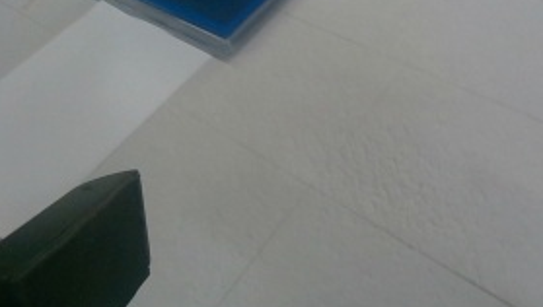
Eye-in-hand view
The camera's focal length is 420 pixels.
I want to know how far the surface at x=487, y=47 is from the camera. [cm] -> The depth is 23.0 cm.
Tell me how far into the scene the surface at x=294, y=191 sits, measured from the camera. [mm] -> It's about 204 mm away.
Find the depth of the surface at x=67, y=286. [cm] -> About 6.7 cm.
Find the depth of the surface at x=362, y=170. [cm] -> 20.3 cm, roughly.
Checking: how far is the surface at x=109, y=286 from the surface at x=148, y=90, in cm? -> Somewhere around 19.6 cm.
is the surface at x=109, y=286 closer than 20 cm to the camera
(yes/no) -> Yes.
